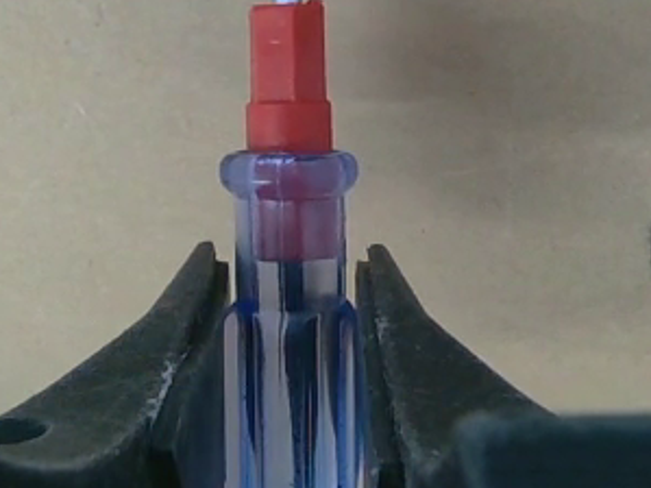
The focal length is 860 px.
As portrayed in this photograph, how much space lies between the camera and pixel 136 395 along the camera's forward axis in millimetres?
84

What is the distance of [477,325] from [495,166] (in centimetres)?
4.6

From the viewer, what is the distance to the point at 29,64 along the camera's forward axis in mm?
191

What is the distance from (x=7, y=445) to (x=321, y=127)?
0.076m

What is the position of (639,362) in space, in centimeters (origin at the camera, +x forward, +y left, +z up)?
(19.5, -7.1, -2.7)

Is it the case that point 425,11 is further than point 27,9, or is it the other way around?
point 27,9

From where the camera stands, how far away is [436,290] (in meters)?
0.199

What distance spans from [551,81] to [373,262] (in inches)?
2.20

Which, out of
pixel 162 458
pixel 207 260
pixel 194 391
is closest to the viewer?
pixel 162 458

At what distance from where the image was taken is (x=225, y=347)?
9.8 cm

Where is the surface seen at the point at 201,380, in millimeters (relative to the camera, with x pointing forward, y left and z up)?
(91, 13, -14)

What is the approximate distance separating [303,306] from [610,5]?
75 mm

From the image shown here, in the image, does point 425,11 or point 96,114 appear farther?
point 96,114

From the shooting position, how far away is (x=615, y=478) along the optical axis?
3.3 centimetres

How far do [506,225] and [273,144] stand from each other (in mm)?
69

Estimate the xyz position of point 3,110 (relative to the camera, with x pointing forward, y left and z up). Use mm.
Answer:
(203, 77, 32)

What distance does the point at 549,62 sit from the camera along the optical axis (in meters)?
0.155

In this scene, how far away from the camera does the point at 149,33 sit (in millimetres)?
177

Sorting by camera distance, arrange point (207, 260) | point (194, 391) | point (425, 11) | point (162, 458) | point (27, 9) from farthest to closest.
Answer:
point (27, 9)
point (425, 11)
point (207, 260)
point (194, 391)
point (162, 458)

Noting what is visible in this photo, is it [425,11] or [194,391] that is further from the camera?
[425,11]

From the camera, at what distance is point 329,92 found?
0.173 metres

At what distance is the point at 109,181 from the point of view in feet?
0.680

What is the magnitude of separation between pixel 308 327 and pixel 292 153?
1.04 inches
